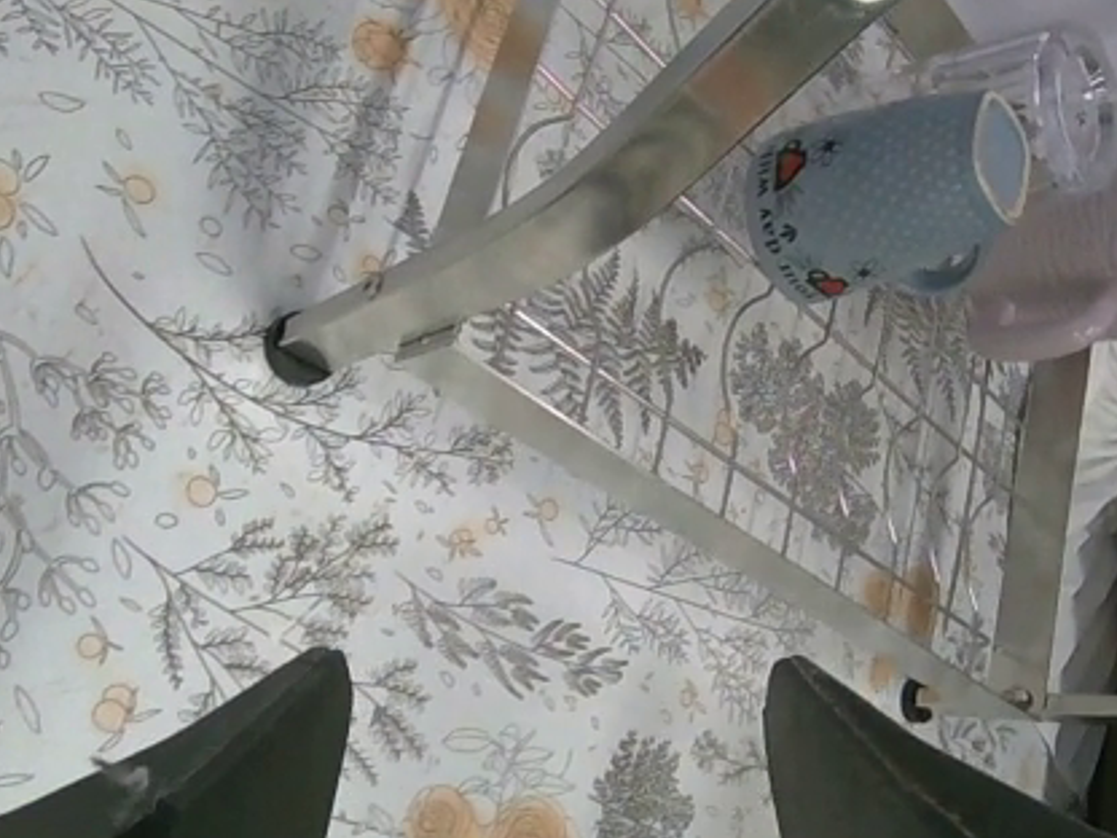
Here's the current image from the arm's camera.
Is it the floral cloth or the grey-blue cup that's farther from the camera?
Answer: grey-blue cup
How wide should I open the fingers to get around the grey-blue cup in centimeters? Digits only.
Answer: 6.4
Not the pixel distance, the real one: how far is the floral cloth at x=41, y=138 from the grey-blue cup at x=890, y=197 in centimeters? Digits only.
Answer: 27.1
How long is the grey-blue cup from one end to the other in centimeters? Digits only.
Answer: 9.8
